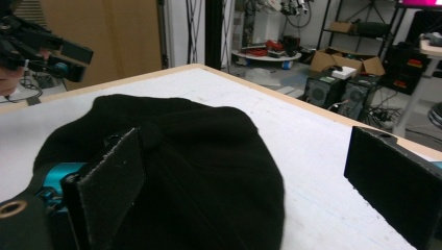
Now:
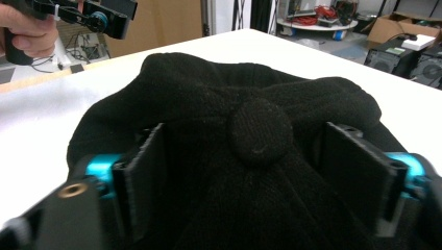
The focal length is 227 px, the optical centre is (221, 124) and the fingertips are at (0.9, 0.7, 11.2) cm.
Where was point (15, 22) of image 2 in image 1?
out of view
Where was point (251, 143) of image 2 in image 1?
[141, 141]
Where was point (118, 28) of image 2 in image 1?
[77, 73]
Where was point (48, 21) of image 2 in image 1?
[18, 70]
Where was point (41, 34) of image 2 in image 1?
[6, 76]
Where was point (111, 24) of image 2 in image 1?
[71, 71]
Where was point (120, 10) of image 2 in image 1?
[78, 58]
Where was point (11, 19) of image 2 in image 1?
out of view
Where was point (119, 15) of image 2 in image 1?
[77, 64]
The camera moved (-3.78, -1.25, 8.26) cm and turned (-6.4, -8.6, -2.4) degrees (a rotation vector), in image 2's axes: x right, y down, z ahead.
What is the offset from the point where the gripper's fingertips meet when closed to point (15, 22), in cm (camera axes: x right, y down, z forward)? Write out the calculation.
In image 1: out of view, so can't triangulate
Depth: about 20.9 cm
Right of the camera: about -19.1 cm
Down from the camera: about -9.5 cm
Offset = (right, down, depth) - fingertips = (-19.1, -9.5, 20.9) - (0.9, 0.7, 11.2) = (-20.0, -10.2, 9.7) cm
Is that point where the fingertips would close? no
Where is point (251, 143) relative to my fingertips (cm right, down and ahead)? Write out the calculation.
In image 1: (141, 141)
Lens distortion: small
With the camera's turn undone = (141, 141) rotated by (6.4, 8.6, 2.4) degrees = (178, 113)
Disparity in x = 178 - 251 = -73 px
Pixels from centre = 178 - 221 = -43 px
Depth = (focal length * move right - pixels from centre * move ahead) / disparity = (227 * (-3.78) - (-43) * 8.26) / (-73) = (-858.06 - (-355.18)) / (-73) = -502.88 / (-73) = 6.9 cm
Right of the camera = (x - centre x) * depth / focal length = (251 - 221) * 6.9 / 227 = 0.9 cm
Down from the camera = (y - centre y) * depth / focal length = (143 - 124) * 6.9 / 227 = 0.6 cm
Offset = (right, down, depth) - fingertips = (0.9, 0.6, 6.9) - (0.9, 0.7, 11.2) = (0.0, -0.1, -4.3) cm
Is that point where the fingertips would close? maybe
